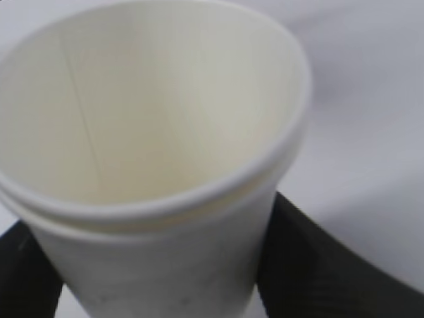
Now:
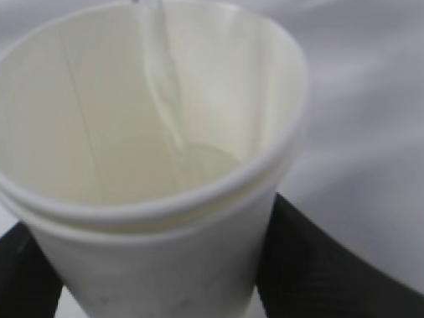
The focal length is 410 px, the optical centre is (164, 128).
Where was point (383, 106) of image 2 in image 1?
[313, 128]
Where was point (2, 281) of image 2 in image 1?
on the gripper
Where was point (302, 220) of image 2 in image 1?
on the gripper
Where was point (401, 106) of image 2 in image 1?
[328, 126]
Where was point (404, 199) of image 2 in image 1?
[333, 200]
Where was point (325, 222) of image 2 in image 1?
hidden
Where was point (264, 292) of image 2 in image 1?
on the gripper
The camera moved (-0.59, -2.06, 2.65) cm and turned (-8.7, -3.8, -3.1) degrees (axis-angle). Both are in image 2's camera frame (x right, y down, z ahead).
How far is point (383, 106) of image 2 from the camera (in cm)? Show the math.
In image 1: (313, 128)
Lens distortion: small
Without the rotation = (313, 128) rotated by (8.7, 3.8, 3.1) degrees = (348, 74)
Shift in x = 348 − 383 = -35 px
Pixels from centre = 348 − 164 = 184 px
Depth = (focal length × move right − pixels from centre × move ahead) / shift = (410 × (-0.59) − 184 × 2.65) / (-35) = (-241.9 − 487.6) / (-35) = -729.5 / (-35) = 20.8 cm
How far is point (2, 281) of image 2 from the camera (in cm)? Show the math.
In image 1: it moves with the camera, so can't triangulate
Depth by eye ≈ 7.5 cm
